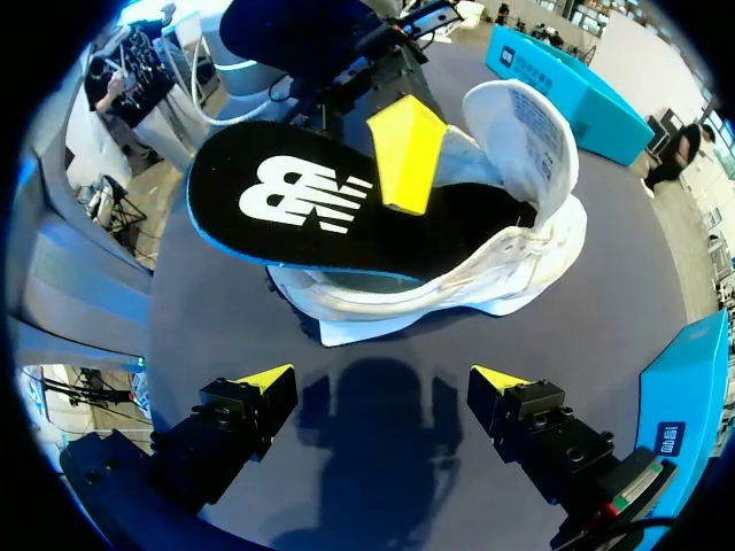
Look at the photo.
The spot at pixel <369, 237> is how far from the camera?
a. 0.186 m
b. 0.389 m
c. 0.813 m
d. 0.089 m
d
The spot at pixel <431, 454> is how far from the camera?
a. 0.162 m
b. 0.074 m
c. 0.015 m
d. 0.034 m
a
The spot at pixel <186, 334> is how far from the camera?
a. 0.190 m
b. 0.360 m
a
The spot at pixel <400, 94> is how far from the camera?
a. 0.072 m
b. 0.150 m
a
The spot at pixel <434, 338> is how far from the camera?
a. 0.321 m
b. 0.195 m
b
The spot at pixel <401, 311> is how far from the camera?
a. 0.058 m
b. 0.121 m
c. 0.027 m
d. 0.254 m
b
